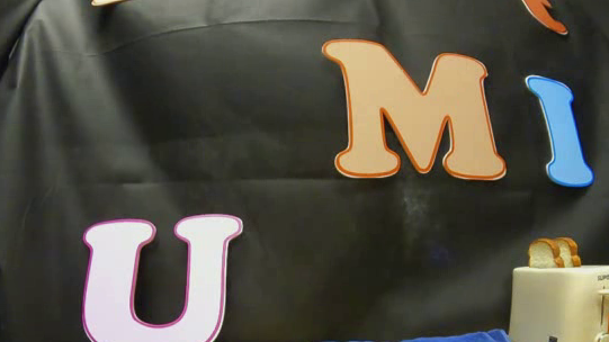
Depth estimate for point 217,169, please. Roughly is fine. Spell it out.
Six hundred seventy-three millimetres.
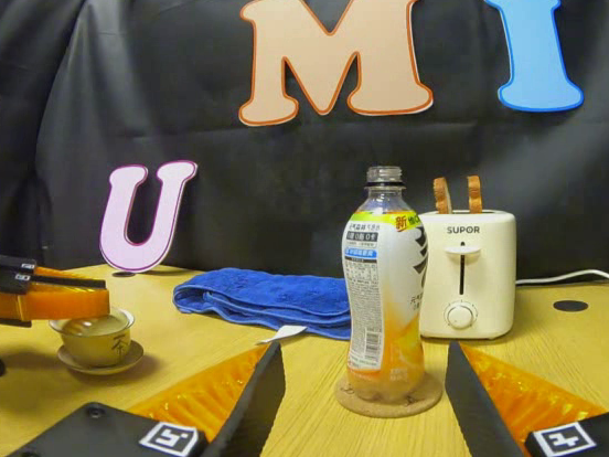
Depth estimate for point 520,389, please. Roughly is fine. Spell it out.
Ninety-six millimetres.
